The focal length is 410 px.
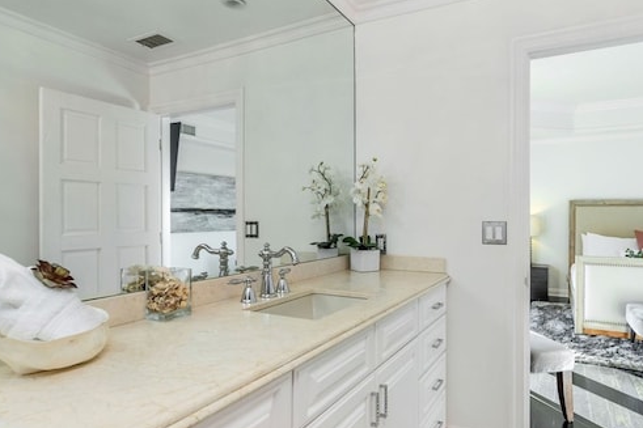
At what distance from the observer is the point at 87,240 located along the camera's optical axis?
3.96ft

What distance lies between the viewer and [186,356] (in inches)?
37.3

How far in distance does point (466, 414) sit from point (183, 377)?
5.89 ft

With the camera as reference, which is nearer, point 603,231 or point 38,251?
point 38,251

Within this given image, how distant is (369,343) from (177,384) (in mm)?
708

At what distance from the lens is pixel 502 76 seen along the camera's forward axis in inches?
79.1

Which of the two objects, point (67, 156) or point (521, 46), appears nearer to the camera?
point (67, 156)

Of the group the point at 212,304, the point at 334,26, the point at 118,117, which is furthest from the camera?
the point at 334,26

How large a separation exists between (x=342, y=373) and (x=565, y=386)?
183 centimetres

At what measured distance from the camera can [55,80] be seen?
114 centimetres

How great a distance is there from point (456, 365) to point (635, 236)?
3.98 metres

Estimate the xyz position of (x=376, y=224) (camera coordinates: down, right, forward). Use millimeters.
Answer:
(62, 333, 2403)

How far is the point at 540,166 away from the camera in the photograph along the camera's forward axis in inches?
215

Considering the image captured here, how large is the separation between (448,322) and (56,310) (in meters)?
1.81

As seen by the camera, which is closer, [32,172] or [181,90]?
[32,172]

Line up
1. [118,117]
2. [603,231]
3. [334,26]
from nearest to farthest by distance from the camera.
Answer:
[118,117] → [334,26] → [603,231]

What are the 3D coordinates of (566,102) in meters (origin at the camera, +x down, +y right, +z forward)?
(-1.37, 3.03, 4.82)

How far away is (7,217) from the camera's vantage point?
1055 millimetres

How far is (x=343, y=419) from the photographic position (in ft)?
3.92

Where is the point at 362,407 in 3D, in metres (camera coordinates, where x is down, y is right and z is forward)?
(0.62, 0.13, 1.29)

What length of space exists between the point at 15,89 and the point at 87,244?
44 cm

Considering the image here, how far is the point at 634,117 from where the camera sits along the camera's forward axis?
471 centimetres

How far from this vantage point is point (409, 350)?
1.64 meters
